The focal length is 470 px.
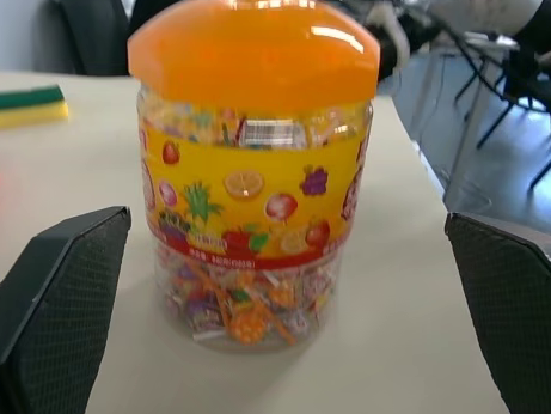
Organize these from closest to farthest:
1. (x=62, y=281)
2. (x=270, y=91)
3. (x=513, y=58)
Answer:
(x=62, y=281)
(x=270, y=91)
(x=513, y=58)

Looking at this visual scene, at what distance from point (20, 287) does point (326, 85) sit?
172 millimetres

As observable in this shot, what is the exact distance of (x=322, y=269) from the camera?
279 mm

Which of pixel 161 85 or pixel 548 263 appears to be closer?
pixel 548 263

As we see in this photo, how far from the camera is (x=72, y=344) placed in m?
0.069

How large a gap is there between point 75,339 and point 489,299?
2.77 inches

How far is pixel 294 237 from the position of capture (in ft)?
0.840

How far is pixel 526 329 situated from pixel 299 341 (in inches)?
9.41

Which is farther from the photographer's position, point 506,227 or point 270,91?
point 270,91

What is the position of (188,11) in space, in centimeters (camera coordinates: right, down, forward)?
(-4.6, -10.2, 24.1)

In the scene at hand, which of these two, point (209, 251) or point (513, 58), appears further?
point (513, 58)

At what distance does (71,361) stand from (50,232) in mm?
21

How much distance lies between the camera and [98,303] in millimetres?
80

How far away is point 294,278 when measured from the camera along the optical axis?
0.890ft

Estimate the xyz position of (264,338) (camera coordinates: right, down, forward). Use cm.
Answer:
(-0.7, 8.2, 29.7)

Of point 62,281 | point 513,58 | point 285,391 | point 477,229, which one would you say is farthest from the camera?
point 513,58

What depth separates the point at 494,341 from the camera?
8.4cm

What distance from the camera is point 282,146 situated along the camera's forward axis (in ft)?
0.744

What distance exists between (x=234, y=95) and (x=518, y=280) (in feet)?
0.536

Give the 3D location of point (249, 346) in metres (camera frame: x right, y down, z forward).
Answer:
(-0.017, 0.088, 0.301)

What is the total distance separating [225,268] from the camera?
26.9 centimetres

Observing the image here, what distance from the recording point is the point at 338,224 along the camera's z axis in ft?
0.884

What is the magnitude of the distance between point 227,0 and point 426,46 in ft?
0.914
